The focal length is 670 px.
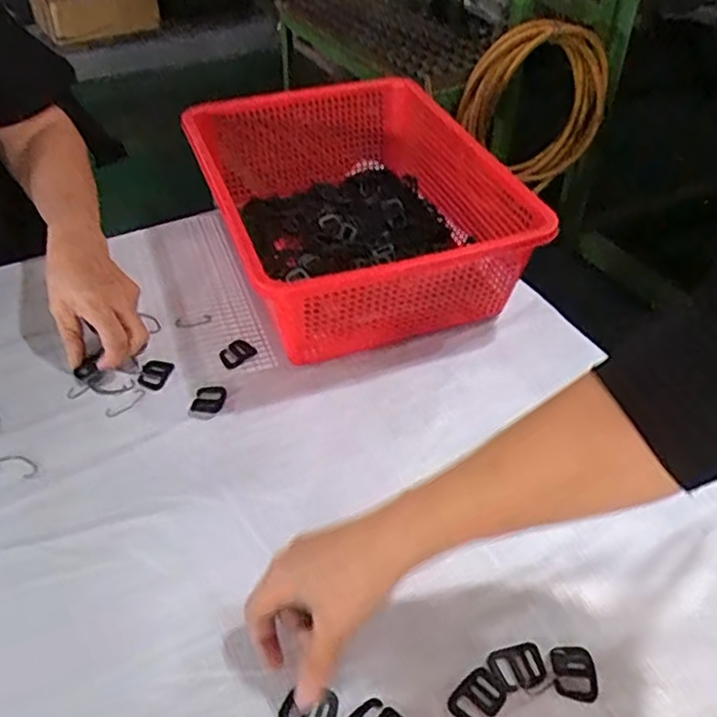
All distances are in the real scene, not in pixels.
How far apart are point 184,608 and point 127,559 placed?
0.059 metres

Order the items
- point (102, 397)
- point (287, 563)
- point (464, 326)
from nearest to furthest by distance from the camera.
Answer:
point (287, 563), point (102, 397), point (464, 326)

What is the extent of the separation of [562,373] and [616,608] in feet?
0.729

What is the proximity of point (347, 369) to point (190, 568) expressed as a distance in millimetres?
226

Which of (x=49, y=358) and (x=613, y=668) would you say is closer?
(x=613, y=668)

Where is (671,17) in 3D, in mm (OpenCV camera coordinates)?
(1074, -1168, 2306)

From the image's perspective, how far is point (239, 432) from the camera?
571 millimetres

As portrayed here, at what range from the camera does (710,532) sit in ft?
1.656

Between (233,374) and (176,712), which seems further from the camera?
(233,374)

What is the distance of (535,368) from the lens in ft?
2.035

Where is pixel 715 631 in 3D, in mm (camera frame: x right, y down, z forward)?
(239, 182, 449)

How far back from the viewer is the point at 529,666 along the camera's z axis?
430 millimetres

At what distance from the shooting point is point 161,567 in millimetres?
480

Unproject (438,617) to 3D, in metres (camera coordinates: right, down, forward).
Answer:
(0.054, 0.174, 0.451)

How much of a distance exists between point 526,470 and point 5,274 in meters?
0.597

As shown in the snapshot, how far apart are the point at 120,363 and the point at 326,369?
18.5 cm

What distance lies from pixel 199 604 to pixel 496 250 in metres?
0.362

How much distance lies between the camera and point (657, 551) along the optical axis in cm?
49.5

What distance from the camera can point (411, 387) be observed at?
602mm

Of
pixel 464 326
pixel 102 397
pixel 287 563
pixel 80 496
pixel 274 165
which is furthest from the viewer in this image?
pixel 274 165

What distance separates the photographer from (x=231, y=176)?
2.604 ft

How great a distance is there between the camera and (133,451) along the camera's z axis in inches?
21.84
